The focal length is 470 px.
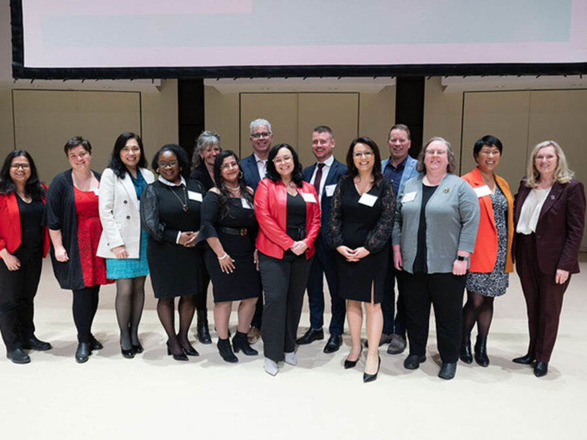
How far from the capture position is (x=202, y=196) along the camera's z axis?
3.30m

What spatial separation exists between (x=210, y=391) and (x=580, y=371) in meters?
2.52

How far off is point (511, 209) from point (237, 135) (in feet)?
18.8

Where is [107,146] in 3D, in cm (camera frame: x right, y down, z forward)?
(-336, -132, 835)

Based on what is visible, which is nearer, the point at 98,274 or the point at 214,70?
the point at 98,274

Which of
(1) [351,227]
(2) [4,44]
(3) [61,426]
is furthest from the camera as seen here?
(2) [4,44]

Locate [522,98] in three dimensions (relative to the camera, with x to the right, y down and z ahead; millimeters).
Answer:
(3798, -2013, 7808)

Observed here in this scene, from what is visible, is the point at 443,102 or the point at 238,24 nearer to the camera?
the point at 238,24

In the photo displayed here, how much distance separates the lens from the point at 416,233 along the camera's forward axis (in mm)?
2997

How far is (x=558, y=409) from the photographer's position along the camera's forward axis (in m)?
2.73

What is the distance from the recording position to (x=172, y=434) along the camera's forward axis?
7.82 feet

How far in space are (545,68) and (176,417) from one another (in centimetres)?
409

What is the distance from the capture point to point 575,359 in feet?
11.4

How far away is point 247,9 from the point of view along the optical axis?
169 inches

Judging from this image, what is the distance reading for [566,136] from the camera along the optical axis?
25.7ft

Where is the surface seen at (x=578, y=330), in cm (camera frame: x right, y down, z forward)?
(248, 96, 412)

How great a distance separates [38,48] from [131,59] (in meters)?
0.91

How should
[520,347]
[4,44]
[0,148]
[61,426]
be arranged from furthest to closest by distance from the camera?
1. [0,148]
2. [4,44]
3. [520,347]
4. [61,426]

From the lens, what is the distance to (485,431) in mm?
2459

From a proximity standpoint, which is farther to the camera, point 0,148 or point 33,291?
point 0,148

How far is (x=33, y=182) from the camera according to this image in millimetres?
3307

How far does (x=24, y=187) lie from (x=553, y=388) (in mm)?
3819

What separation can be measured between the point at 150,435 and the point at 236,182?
1653mm
